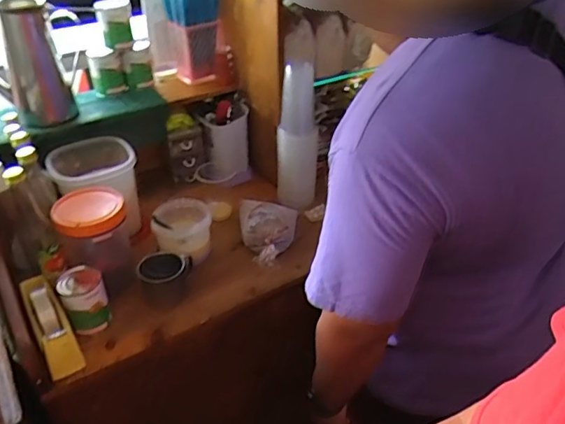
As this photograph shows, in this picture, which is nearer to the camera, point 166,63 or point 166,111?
point 166,111

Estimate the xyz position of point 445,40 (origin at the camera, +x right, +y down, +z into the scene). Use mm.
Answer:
(180, -189, 574)

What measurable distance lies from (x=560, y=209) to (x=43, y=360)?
808 mm

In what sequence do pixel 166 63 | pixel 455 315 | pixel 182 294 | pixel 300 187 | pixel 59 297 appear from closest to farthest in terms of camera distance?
1. pixel 455 315
2. pixel 59 297
3. pixel 182 294
4. pixel 300 187
5. pixel 166 63

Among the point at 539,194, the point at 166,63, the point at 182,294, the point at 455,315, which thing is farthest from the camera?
the point at 166,63

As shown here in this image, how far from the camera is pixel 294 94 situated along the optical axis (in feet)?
3.599

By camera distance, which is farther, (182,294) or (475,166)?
(182,294)

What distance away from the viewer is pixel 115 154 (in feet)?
3.788

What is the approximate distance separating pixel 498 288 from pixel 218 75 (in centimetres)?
90.7

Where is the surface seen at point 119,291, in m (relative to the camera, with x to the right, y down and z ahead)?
(-0.303, 0.148, 0.968)

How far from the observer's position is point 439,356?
85.4 cm

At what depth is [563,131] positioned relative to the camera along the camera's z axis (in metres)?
0.622

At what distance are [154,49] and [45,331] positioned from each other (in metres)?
0.851

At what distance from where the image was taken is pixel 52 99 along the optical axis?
1.172 m

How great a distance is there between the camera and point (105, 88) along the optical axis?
51.18 inches

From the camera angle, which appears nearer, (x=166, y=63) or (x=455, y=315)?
(x=455, y=315)

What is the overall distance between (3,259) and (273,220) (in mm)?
522

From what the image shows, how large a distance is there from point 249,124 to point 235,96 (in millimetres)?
86

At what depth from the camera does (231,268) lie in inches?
42.08

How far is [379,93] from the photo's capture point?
55.8cm

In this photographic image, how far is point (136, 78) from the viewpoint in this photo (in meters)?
1.309

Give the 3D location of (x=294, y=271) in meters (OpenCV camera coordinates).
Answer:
(0.025, 0.124, 1.076)

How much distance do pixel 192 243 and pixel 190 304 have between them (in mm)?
135
